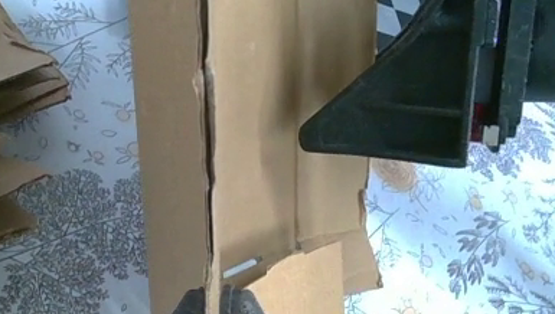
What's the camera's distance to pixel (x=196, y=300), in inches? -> 4.9 in
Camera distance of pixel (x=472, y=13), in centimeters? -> 27.0 cm
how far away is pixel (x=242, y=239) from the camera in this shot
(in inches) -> 11.9 in
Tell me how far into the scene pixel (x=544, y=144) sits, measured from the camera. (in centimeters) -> 58.5 cm
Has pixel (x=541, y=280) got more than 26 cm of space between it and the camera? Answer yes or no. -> yes
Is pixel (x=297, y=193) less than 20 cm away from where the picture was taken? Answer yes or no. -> no
